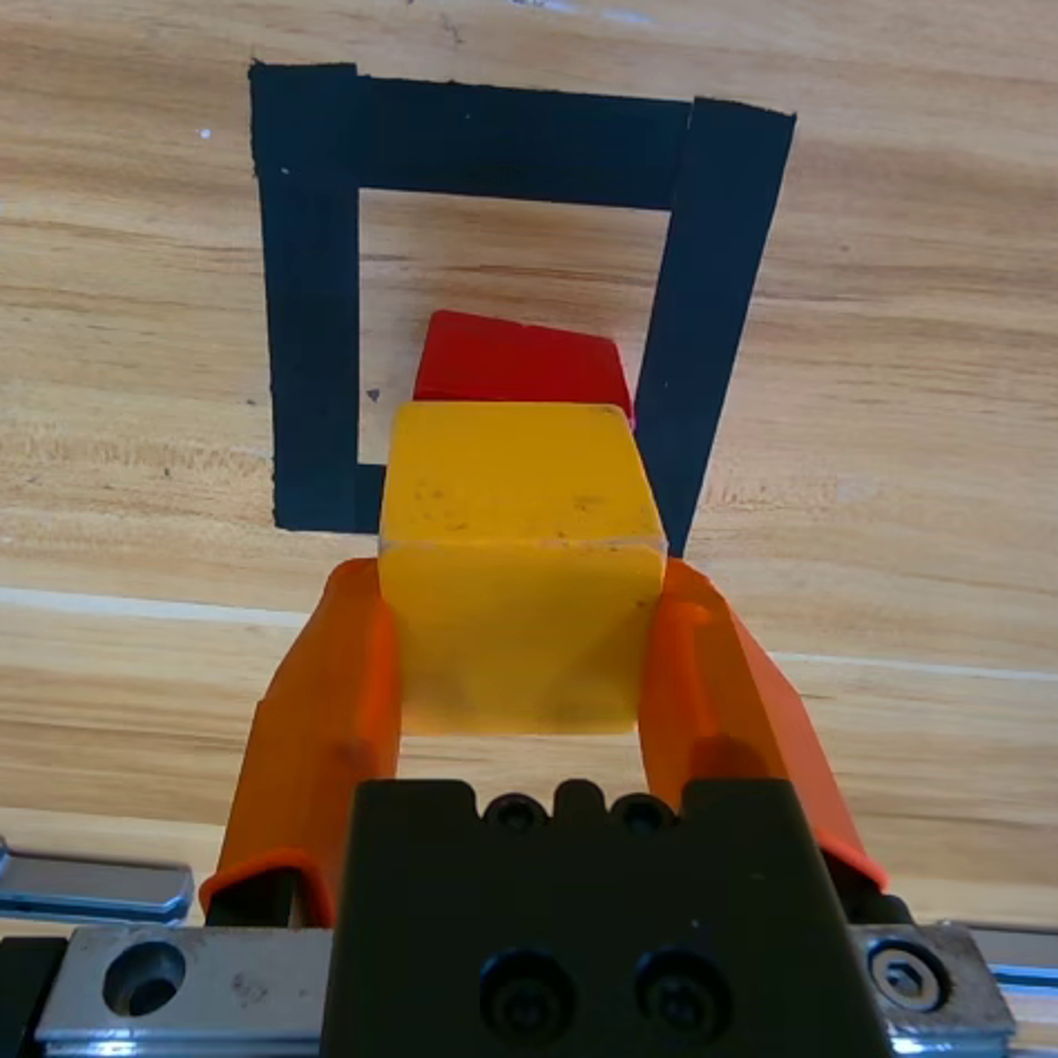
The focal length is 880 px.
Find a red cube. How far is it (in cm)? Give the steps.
Pixel: (521, 362)
Opposite edges: (422, 354), (624, 374)
Apparent size = √((624 - 422)² + (374 - 354)²) = 203 px
Actual size ≈ 4.1 cm
Depth = focal length × actual size / apparent size = 880 × 4.1 / 203 = 17.8 cm
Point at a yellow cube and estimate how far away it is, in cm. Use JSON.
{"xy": [514, 563], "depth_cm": 12.5}
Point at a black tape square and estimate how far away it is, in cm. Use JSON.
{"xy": [313, 322], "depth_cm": 18.9}
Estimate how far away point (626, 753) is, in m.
0.257
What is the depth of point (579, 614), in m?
0.131
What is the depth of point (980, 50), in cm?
15.6
